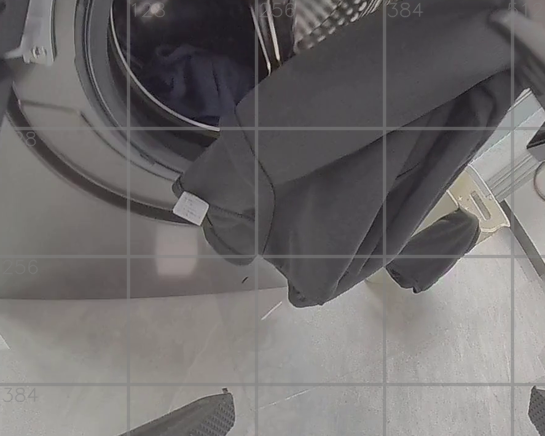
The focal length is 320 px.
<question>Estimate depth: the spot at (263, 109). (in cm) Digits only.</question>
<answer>18.8</answer>
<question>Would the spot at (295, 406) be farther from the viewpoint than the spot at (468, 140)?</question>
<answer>yes</answer>
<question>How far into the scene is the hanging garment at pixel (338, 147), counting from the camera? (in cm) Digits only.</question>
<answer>18.3</answer>
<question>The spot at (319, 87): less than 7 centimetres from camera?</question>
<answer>no</answer>
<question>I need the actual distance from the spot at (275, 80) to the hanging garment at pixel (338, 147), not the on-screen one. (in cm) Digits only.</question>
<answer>5.4</answer>
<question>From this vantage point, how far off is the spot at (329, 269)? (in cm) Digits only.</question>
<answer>21.6</answer>
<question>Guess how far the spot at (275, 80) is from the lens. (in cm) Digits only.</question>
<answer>18.1</answer>
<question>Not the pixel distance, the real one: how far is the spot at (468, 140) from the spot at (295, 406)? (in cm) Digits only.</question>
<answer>56.1</answer>
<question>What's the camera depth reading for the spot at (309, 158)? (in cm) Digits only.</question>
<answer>19.3</answer>
